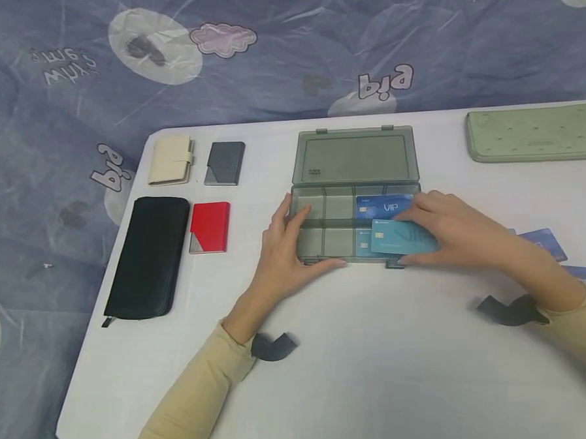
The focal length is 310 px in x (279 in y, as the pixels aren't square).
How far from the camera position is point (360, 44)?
0.460 metres

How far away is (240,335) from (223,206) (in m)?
0.242

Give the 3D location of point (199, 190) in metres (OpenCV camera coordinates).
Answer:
(-0.168, -0.058, 0.570)

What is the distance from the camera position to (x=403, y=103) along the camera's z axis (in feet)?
1.939

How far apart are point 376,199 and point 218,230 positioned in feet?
0.875

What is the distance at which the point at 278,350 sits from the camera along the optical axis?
41.1cm

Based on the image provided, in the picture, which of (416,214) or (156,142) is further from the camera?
(156,142)

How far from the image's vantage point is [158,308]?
483mm

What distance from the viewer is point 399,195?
0.486 metres

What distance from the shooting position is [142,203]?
1.889 feet

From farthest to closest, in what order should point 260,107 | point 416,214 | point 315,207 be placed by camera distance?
1. point 260,107
2. point 315,207
3. point 416,214

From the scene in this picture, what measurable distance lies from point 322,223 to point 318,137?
0.183 m

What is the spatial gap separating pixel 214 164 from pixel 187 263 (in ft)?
0.676

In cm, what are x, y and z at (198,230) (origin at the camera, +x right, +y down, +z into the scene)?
(-15.7, 2.0, 52.7)

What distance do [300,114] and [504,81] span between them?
0.378 metres

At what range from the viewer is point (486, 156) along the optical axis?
1.509 ft

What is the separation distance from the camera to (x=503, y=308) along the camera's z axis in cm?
35.3

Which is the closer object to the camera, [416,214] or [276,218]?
[416,214]

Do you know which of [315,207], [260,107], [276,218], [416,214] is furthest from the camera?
[260,107]

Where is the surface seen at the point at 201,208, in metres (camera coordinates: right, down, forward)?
(-0.157, -0.021, 0.542)

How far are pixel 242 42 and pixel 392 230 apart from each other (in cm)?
37.6

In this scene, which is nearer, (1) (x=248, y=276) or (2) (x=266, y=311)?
(2) (x=266, y=311)

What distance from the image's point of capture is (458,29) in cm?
44.7
